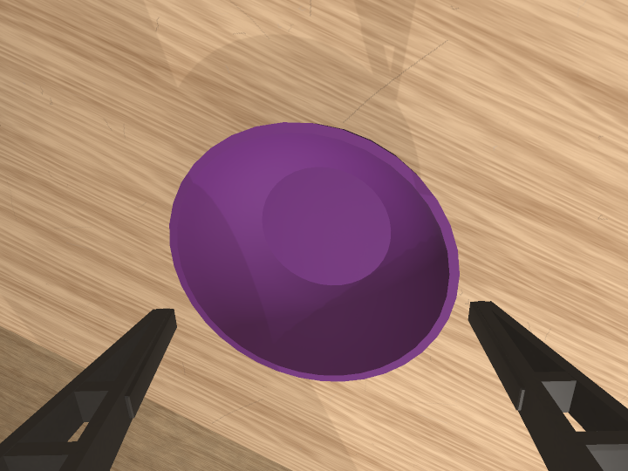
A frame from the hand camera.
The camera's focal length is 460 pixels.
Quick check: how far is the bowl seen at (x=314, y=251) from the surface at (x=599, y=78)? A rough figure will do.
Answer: approximately 11 centimeters
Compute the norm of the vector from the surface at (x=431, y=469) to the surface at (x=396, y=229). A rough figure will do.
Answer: approximately 14 centimeters
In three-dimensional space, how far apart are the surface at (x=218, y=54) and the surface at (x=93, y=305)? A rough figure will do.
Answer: approximately 15 centimeters
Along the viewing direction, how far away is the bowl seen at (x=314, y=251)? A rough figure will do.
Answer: approximately 19 centimeters
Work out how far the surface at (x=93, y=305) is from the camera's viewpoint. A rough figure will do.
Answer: approximately 24 centimeters
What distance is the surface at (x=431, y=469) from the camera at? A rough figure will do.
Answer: approximately 23 centimeters
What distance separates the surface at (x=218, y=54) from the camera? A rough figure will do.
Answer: approximately 16 centimeters
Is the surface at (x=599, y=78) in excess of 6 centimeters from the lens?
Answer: yes
